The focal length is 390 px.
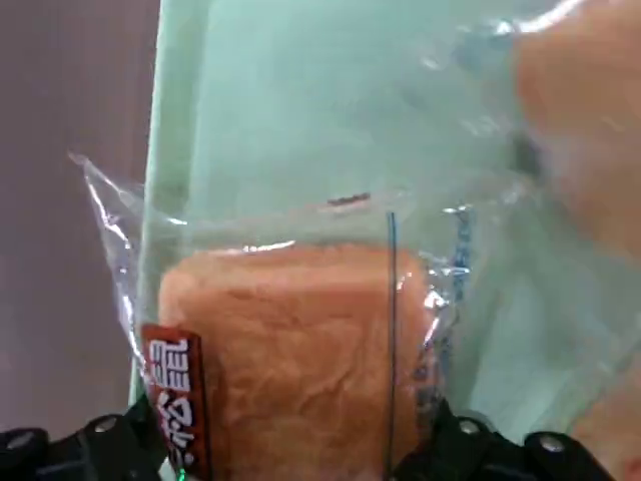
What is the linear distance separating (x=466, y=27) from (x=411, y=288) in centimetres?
8.3

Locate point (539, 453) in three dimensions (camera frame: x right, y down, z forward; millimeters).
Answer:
(50, 47, 88)

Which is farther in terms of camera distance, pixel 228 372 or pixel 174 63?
pixel 174 63

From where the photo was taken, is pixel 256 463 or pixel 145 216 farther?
pixel 145 216

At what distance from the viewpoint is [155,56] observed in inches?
5.08

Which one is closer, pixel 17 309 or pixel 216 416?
pixel 216 416

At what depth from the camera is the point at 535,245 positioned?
0.13m

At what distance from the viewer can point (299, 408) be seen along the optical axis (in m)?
0.10

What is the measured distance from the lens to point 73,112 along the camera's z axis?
0.14 meters

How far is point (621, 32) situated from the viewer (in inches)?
4.55

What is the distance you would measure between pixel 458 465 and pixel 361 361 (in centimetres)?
3.2

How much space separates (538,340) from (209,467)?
11.5cm

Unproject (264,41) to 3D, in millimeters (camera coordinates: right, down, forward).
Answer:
(-18, -65, 123)

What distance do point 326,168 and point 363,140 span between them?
1.5 cm

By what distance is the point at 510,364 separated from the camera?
139mm

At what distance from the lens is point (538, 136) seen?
4.84 inches

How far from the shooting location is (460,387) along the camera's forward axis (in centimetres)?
14.2
